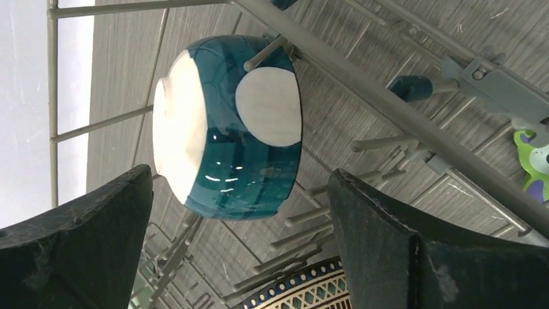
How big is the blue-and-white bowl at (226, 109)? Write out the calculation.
True span ≈ 10.0 cm
Edge pixels: (227, 35), (227, 219)
Apparent span = 219 - 35 = 184 px
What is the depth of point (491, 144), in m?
0.20
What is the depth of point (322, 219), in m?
0.30
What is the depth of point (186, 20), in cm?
33.5
